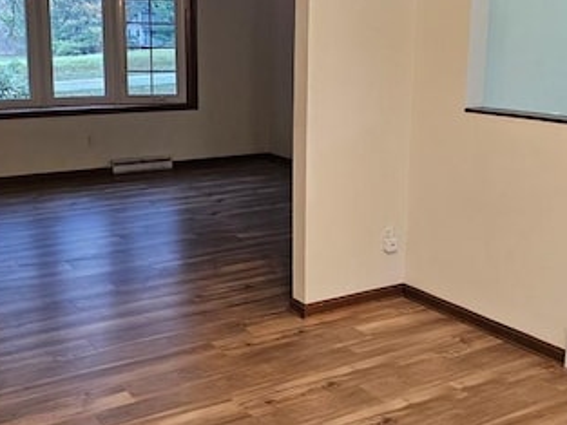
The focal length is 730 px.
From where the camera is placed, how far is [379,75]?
371 centimetres

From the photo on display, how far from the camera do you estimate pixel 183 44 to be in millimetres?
7545

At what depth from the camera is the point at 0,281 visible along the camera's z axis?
4303mm

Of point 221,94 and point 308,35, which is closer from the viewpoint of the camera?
point 308,35

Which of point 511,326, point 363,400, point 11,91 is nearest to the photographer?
point 363,400

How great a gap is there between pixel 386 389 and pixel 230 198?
11.5 ft

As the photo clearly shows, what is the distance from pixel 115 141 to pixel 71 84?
2.31ft

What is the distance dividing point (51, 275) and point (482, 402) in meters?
2.61

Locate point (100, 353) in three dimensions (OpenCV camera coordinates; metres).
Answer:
(-0.82, 0.63, 3.38)

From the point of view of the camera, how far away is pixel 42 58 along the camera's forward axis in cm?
689

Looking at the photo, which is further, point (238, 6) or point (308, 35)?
point (238, 6)

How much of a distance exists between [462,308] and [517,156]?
876mm

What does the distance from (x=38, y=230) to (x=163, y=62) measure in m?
2.80

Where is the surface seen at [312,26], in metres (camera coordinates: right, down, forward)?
(0.14, -0.90, 3.45)

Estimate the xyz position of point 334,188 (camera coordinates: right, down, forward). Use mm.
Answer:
(259, -124, 3733)

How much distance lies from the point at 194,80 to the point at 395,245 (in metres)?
4.24

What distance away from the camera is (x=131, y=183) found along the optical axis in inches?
272

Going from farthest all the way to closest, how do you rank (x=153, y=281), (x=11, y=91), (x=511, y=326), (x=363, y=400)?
(x=11, y=91), (x=153, y=281), (x=511, y=326), (x=363, y=400)

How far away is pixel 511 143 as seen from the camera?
132 inches

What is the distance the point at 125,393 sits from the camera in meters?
3.03

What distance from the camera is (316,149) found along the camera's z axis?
3627mm

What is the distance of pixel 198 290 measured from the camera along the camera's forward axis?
4.18 metres
